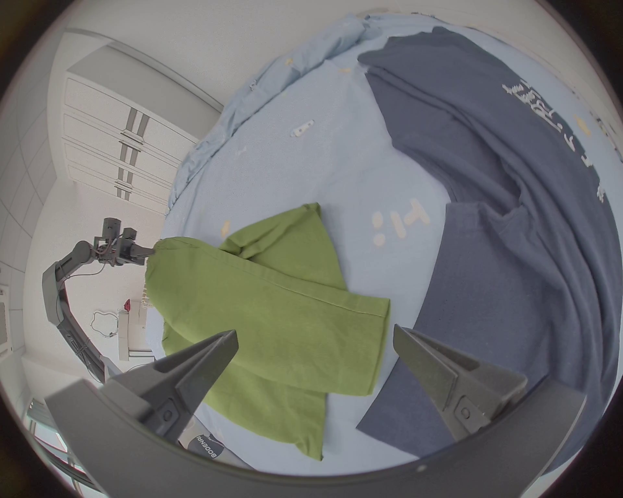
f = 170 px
* **the surface at (345, 290) depth estimate:** 14.0 cm
* **farthest of the surface at (301, 208) and the surface at (411, 277):** the surface at (301, 208)
* **camera depth of the surface at (233, 222):** 29.7 cm
* **closer: the surface at (290, 284) or the surface at (200, 320):** the surface at (290, 284)
* **depth reading for the surface at (283, 155):** 26.5 cm
* **distance from the surface at (301, 208) to the surface at (290, 284):** 7.8 cm
